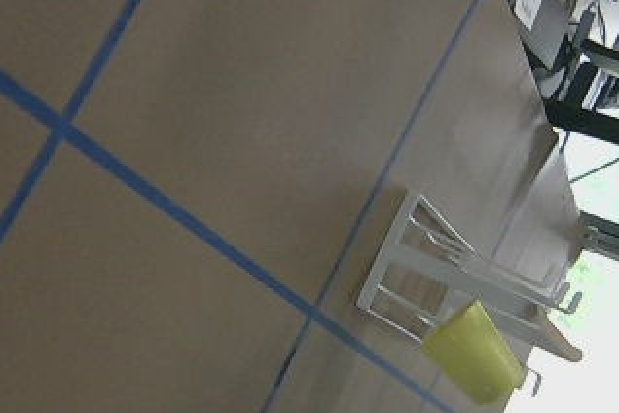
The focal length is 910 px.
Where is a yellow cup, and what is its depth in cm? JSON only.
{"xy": [466, 345], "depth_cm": 86.9}
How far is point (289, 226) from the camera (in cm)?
77.1
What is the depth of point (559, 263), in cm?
152.8
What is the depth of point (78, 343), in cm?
59.9
